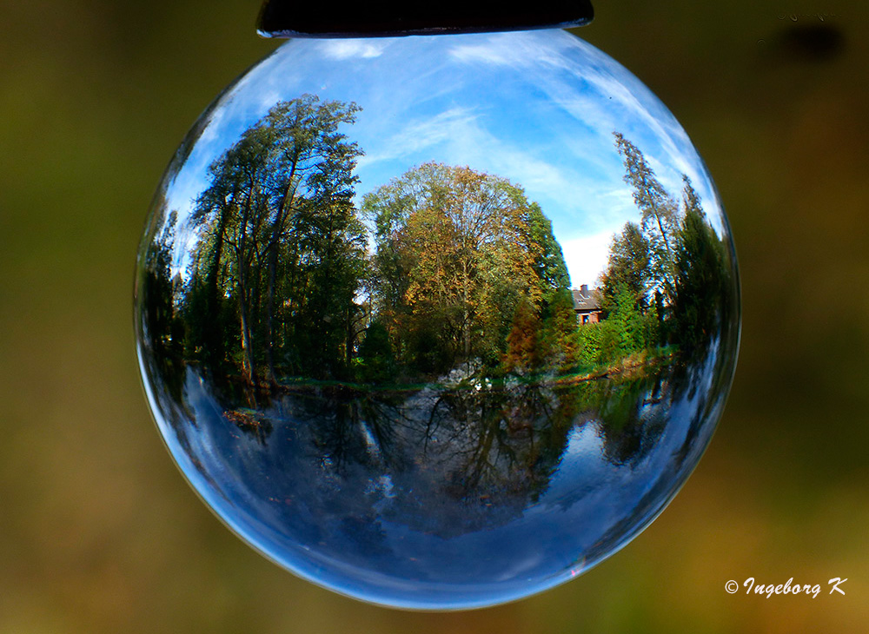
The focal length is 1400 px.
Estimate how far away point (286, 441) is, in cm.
19.0
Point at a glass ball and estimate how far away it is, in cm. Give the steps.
Position in the image: (439, 313)
Edge pixels: (139, 326), (739, 300)
Size in pixels = sqrt((739 - 139)^2 + (326 - 300)^2) = 601 px
Physical size: about 8.0 cm
Distance = focal length * physical size / size in pixels = 1400 * 8.0 / 601 = 18.6 cm
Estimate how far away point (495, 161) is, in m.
0.178
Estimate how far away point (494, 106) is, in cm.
18.1
